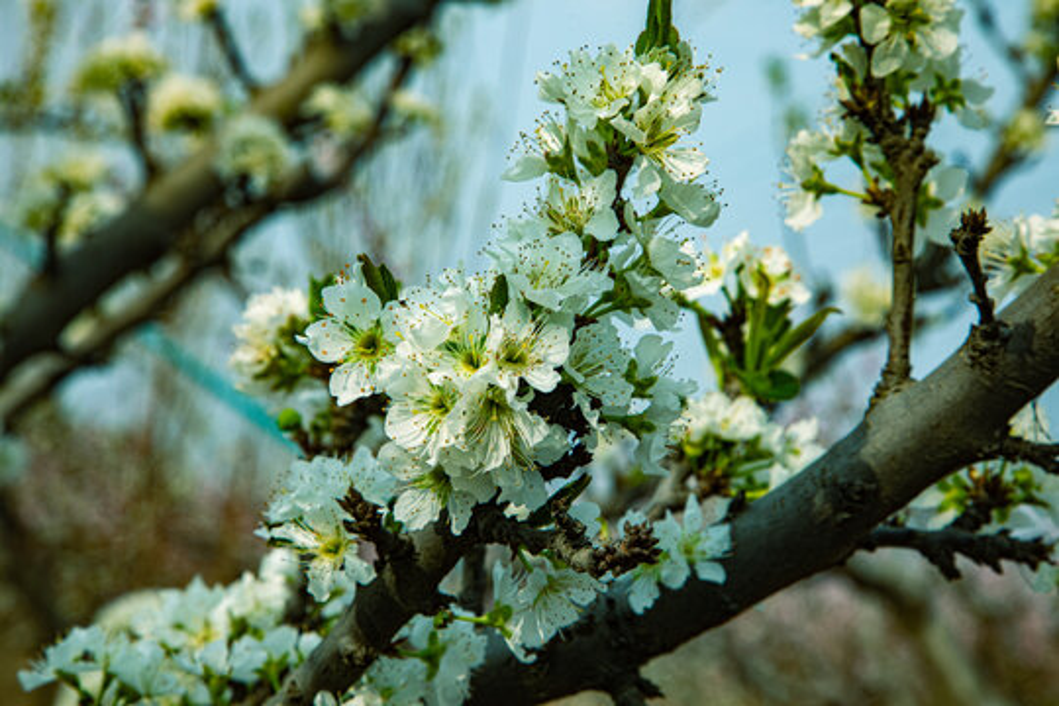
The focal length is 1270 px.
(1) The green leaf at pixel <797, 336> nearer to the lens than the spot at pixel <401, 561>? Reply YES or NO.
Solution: NO
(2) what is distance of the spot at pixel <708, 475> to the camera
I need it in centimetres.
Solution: Roughly 36.2 cm
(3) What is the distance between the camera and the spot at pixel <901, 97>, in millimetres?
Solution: Roughly 345 mm
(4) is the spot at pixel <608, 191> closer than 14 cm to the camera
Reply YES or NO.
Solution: NO
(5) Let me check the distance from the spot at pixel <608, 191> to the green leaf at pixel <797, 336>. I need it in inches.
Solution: Roughly 3.5 in
